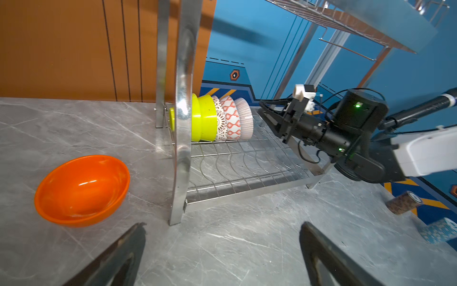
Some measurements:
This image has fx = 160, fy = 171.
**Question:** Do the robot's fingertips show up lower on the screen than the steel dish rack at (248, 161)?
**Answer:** Yes.

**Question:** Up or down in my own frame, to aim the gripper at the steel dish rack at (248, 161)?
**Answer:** Shift down.

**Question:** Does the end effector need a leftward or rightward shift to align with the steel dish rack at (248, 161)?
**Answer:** Confirmed: right.

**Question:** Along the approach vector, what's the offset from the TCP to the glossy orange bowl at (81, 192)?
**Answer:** 5.4in forward.

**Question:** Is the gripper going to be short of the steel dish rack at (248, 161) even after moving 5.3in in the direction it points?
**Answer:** Yes

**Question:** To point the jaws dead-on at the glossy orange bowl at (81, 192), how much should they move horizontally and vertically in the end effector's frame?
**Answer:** Move 9.2in left and 4.0in down.

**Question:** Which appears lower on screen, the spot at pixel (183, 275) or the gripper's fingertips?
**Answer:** The spot at pixel (183, 275) is lower in the image.

